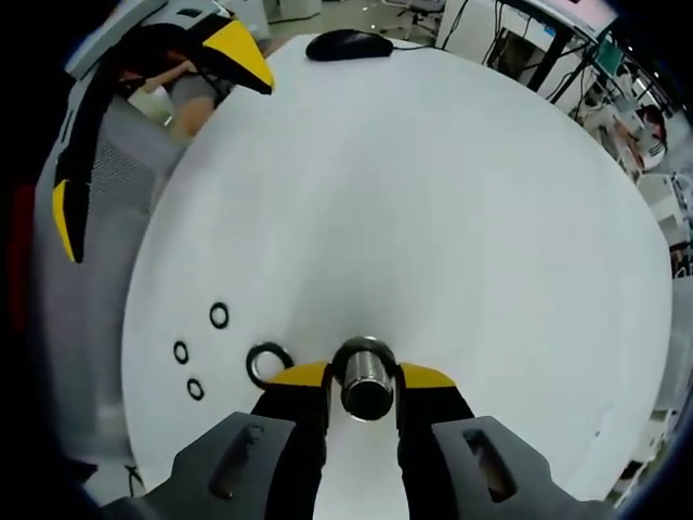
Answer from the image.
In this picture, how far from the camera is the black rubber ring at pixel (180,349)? 13.7 cm.
